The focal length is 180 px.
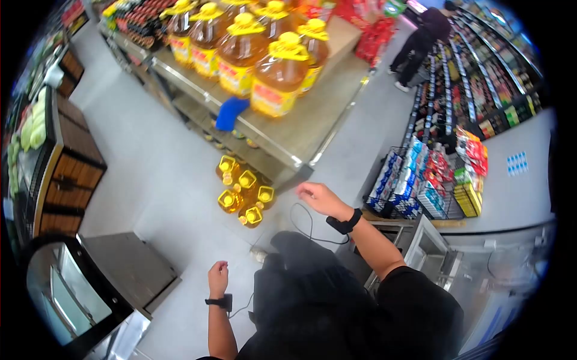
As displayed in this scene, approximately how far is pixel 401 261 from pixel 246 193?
3.137 ft

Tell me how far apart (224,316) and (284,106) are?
2.322 ft

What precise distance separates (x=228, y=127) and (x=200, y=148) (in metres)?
0.795

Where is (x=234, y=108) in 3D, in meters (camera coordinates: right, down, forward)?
(-0.180, -0.227, 0.629)

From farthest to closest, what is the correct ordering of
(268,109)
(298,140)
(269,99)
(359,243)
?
(298,140)
(268,109)
(269,99)
(359,243)

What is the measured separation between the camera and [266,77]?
0.473 metres

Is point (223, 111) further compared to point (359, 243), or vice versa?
point (223, 111)

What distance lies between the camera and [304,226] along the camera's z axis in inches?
51.93

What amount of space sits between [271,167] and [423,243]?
121.0cm

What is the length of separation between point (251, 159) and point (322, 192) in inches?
25.18

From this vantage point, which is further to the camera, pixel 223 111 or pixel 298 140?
pixel 298 140

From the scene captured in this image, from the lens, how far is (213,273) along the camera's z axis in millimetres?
513

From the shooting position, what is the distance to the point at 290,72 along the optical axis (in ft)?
1.483

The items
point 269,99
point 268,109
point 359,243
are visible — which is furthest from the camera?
point 268,109

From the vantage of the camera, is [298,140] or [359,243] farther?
[298,140]

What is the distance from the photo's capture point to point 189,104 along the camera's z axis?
1002mm

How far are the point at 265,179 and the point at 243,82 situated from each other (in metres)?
0.794

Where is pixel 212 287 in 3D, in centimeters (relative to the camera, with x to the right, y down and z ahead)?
(-23.5, 38.7, 48.6)

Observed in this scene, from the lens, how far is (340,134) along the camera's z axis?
5.627 feet

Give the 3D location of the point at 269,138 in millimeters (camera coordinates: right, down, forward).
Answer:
(-47, -109, 623)

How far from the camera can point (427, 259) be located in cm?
98.1

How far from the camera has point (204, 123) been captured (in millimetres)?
1031

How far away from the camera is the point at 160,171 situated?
1.256 meters
